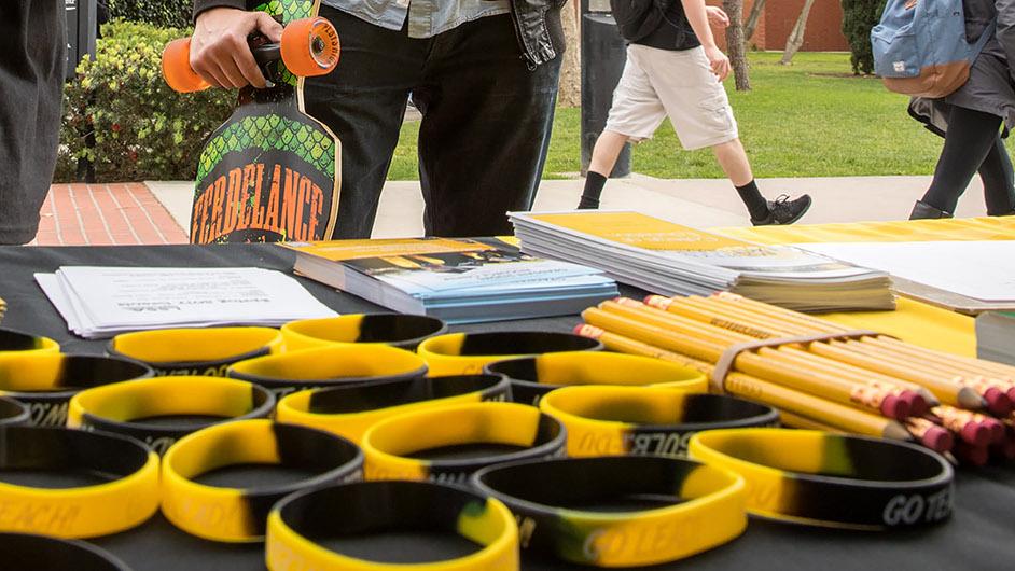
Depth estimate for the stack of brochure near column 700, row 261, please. ~33.5 inches.
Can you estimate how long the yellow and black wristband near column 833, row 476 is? ~2.9 inches.
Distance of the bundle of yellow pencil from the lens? ~23.5 inches.
